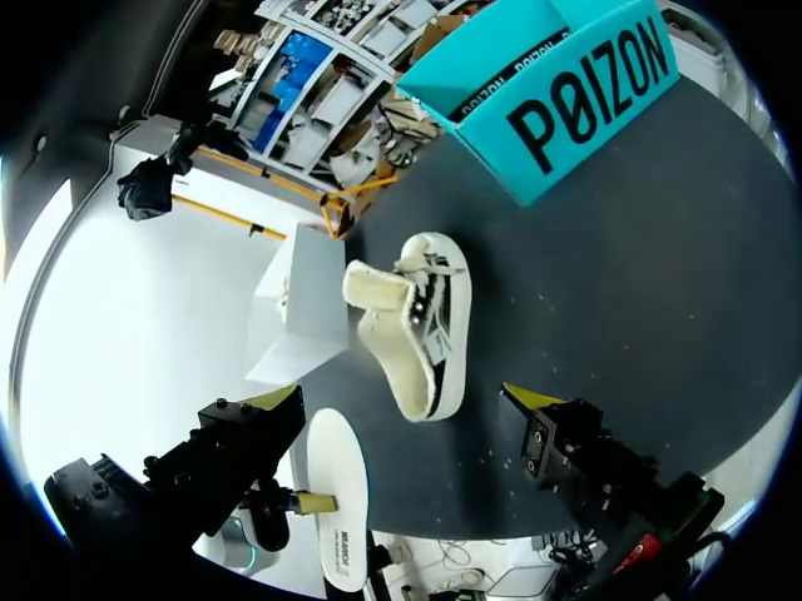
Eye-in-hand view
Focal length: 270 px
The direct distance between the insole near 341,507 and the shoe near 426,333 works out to 22.5 centimeters.
